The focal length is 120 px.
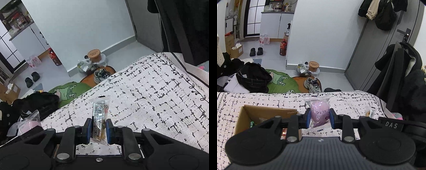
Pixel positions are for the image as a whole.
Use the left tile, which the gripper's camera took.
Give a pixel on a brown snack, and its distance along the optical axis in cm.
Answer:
[99, 120], 13.6 cm

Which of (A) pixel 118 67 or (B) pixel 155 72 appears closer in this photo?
(B) pixel 155 72

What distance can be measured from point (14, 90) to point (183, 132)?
2.061m

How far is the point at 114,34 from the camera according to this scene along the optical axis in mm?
1311

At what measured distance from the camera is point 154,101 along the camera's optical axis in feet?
0.962

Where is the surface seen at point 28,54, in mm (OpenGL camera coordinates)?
(-1519, 643, -2076)

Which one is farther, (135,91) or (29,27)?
(29,27)

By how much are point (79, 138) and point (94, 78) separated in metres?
1.037

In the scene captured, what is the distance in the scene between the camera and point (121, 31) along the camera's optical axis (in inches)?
51.71

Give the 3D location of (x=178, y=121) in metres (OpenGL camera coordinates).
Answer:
(0.169, -0.080, -0.231)

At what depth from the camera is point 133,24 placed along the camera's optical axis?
1293 millimetres

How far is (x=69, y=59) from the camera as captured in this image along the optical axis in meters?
1.313

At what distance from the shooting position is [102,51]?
4.517 feet

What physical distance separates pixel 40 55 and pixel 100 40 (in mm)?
1528

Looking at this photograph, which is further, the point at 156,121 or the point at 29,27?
the point at 29,27

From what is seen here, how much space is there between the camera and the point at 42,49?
2.147m

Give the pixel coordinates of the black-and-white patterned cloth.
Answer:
[169, 98]

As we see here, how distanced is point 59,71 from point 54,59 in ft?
0.685

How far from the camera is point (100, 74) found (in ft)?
3.344
